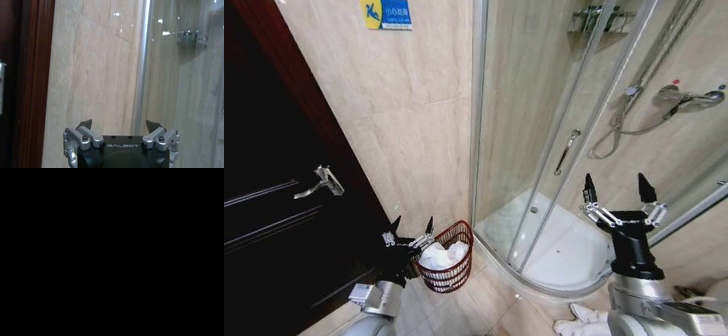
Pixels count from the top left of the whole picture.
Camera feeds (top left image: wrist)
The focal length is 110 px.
Question: Roughly how far is the wall at pixel <119, 124> from the surface at <148, 26> in the actual scene, in m? Format: JSON
Answer: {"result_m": 0.460}

Question: in the picture how much farther away the wall at pixel <119, 124> is than the surface at <25, 91>
[m] Format: JSON
Answer: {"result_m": 0.277}

Question: Looking at this photo, what's the depth of the surface at <39, 45>, in m? Format: JSON
Answer: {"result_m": 0.337}

Question: From where the camera stands, is the surface at <148, 26> or the surface at <192, 13> closer? Format: JSON
Answer: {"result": "surface at <148, 26>"}

